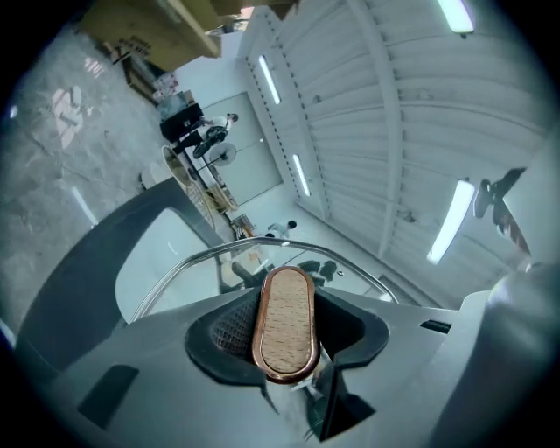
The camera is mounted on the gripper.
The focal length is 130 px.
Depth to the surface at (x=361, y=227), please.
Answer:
300 centimeters
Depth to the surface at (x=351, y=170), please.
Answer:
234 centimeters
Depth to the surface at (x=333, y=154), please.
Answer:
252 centimeters
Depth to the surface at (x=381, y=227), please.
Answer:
242 centimeters
